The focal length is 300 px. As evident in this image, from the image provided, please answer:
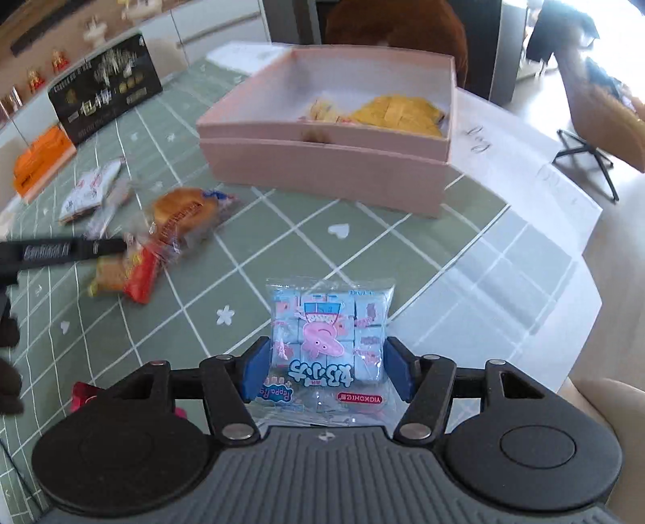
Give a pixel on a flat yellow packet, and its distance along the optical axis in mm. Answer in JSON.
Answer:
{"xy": [397, 115], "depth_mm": 244}

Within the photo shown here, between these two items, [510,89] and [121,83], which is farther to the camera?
[510,89]

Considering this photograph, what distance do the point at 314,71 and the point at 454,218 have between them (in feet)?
0.844

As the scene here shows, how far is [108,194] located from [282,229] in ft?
0.841

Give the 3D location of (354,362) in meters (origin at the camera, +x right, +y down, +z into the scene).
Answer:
(0.015, 0.046, 0.151)

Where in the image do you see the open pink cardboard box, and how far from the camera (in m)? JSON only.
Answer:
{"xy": [323, 161], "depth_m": 0.204}

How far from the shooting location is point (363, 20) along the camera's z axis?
2.424 feet

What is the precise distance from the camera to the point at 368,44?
78.3 cm

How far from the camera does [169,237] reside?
0.203 meters

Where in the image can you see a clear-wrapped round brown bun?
(188, 213)

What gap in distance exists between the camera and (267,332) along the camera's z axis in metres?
0.181

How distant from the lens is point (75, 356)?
182 mm

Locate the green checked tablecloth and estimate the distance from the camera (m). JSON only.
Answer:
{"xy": [282, 242], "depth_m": 0.216}

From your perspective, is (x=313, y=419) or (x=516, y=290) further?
(x=516, y=290)

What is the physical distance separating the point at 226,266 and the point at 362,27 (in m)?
1.000

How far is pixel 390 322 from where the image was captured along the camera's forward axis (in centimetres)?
17.6

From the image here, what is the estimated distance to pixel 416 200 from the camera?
0.205 m

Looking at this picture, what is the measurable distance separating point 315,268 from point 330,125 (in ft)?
0.313

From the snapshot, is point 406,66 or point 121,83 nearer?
point 406,66

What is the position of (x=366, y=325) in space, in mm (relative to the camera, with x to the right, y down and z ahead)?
(22, 28, 159)

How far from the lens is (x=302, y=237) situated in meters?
0.216
